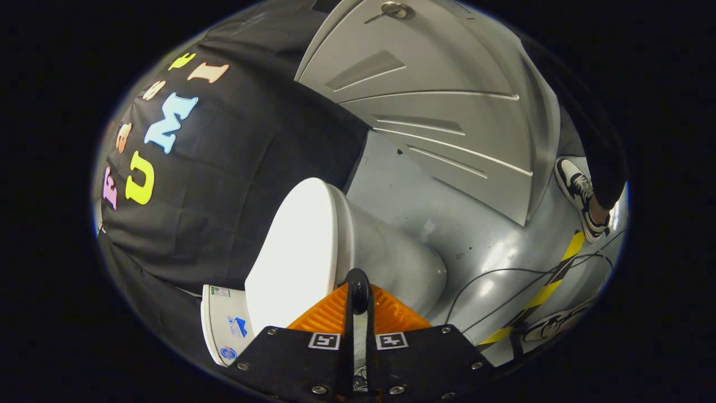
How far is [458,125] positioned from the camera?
163 mm

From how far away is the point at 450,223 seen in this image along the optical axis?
0.433 meters

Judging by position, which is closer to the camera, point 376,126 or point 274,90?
point 376,126

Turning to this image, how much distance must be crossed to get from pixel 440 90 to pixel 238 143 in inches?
35.64

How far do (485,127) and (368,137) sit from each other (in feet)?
3.407

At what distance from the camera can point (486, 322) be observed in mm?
253

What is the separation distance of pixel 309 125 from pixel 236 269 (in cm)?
104.3

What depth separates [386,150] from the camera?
2.829ft

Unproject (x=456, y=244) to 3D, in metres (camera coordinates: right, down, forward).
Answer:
(0.229, 0.099, 0.401)

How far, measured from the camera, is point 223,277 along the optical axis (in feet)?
2.676

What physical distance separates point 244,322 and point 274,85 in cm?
112.8

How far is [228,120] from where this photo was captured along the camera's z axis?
60.4 cm

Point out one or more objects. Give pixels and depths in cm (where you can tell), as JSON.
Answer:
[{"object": "floor", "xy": [403, 184], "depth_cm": 58.8}, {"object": "toilet lid", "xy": [296, 247]}]

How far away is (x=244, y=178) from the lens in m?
0.756

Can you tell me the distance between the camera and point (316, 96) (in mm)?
812

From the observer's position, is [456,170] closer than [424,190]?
Yes

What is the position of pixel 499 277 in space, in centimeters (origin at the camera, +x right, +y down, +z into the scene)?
(28.8, 16.7, 28.2)

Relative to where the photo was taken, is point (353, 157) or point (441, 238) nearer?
point (441, 238)
